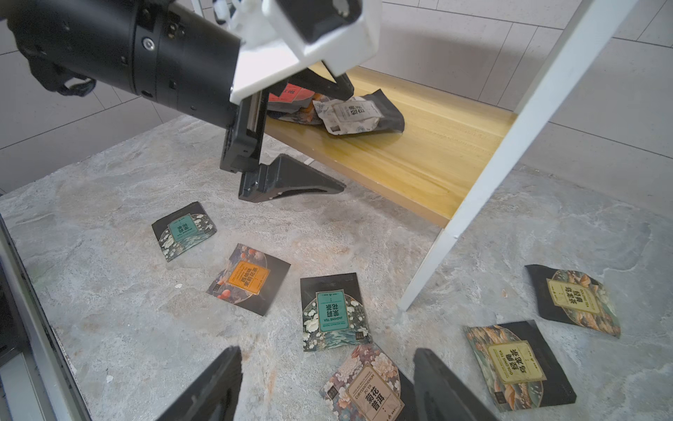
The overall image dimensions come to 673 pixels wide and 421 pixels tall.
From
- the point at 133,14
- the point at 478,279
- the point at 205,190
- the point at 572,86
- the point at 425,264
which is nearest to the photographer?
the point at 572,86

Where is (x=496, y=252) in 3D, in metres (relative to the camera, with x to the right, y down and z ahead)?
(0.257, 0.041, 0.355)

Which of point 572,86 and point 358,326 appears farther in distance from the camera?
point 358,326

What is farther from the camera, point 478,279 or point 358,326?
point 478,279

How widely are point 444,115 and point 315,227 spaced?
0.754 feet

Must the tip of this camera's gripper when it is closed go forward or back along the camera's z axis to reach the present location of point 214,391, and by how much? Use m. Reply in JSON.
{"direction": "back", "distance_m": 0.023}

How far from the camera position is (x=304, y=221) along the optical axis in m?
0.40

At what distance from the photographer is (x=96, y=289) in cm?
33.1

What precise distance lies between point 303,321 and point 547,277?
13.37 inches

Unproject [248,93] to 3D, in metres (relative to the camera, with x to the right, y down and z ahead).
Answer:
(-0.047, -0.072, 0.141)

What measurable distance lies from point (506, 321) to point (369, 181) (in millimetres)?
253

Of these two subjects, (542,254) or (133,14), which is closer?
(133,14)

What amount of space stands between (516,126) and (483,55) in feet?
1.50

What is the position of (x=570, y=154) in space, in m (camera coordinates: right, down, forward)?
(0.456, -0.121, 0.440)

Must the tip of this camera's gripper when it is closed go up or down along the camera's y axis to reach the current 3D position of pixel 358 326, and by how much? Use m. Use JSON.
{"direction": "down", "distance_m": 0.068}

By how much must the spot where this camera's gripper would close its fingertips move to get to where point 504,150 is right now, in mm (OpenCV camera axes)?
(98, -88, 35)

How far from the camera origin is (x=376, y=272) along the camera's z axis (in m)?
0.34

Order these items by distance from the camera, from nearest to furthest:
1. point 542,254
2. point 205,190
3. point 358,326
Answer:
point 358,326
point 542,254
point 205,190

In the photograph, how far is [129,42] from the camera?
13.0cm

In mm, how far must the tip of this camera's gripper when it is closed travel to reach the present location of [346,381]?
197

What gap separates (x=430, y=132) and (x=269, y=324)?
28.2cm

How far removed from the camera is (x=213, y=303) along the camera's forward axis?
0.32 meters

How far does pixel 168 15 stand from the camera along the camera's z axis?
0.438ft

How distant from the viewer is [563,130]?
42.9 cm

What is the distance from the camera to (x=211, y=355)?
10.93 inches

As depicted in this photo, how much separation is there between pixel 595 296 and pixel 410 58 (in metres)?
0.51

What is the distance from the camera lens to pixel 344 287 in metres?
0.32
